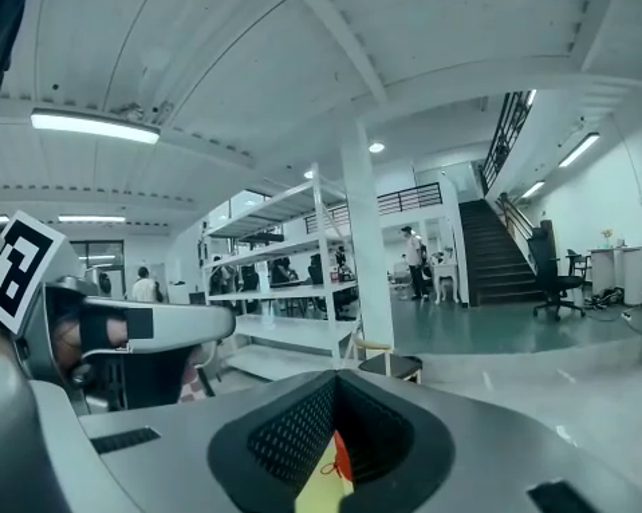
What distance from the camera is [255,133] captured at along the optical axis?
2088 millimetres

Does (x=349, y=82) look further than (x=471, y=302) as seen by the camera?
No

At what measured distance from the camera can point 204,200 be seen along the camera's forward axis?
3299 millimetres

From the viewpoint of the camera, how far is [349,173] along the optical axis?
5.898 feet

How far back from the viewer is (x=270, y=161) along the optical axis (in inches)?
95.02

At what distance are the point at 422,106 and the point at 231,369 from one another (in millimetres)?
3572

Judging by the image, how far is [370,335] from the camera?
66.54 inches

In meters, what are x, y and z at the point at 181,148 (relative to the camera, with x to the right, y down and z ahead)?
(-1.455, -1.129, 1.769)

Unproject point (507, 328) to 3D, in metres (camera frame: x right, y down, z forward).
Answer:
(1.969, 0.754, 1.547)

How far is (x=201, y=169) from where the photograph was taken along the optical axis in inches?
97.46

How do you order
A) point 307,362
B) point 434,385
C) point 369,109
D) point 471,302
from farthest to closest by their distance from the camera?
point 471,302
point 307,362
point 369,109
point 434,385

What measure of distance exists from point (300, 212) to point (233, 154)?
118.3 centimetres

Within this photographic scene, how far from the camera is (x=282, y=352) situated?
237.1 cm

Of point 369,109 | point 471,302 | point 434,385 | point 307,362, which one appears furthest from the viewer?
point 471,302

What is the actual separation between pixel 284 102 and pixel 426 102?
51.85 inches

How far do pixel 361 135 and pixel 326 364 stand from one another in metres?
2.336

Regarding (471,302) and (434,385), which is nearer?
(434,385)

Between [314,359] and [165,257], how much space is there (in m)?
4.162

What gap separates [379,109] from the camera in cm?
159.6

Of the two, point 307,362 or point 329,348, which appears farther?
point 307,362

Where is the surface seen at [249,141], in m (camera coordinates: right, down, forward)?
(-0.860, -1.372, 2.201)

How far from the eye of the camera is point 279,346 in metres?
2.651

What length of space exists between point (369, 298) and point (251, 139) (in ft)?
7.258
